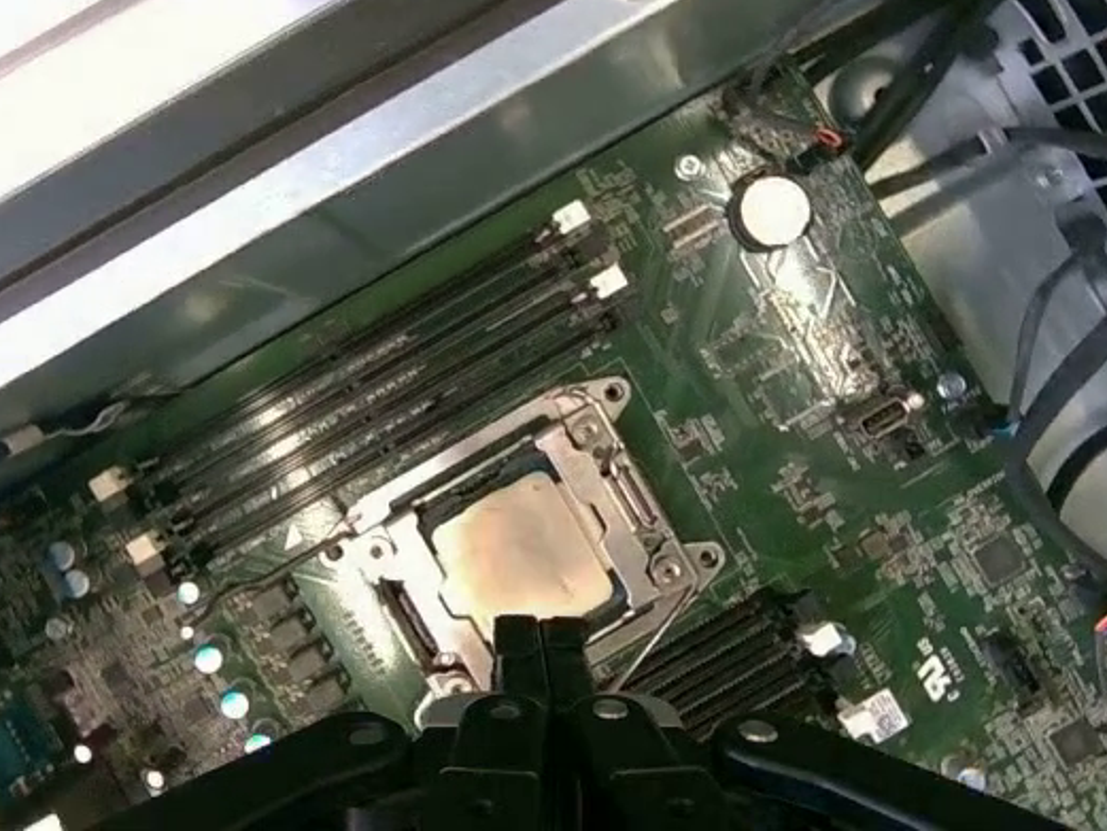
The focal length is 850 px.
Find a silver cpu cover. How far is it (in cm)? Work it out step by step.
Pixel: (536, 517)
Opposite edges: (395, 626), (647, 485)
Span in pixels = √((647 − 395)² + (626 − 485)²) = 289 px
Real span ≈ 8.3 cm
Depth = focal length × real span / span in pixels = 850 × 8.3 / 289 = 24.4 cm
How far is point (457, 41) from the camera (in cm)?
9.9
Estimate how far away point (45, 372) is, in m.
0.104
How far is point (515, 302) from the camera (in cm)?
24.4
